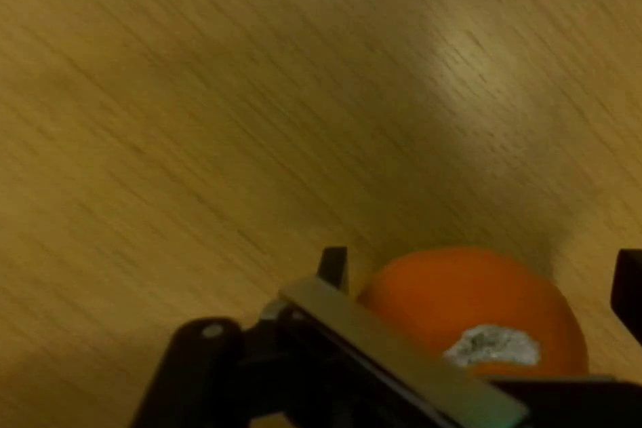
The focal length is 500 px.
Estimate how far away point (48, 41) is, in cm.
15.4
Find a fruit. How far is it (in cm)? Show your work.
Position in the image: (468, 302)
Opposite edges: (383, 267), (588, 357)
Apparent size = √((588 - 383)² + (357 - 267)²) = 224 px
Physical size ≈ 6.2 cm
Depth = focal length · physical size / apparent size = 500 · 6.2 / 224 = 13.8 cm
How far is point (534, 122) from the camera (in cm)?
18.2
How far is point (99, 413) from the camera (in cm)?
16.9
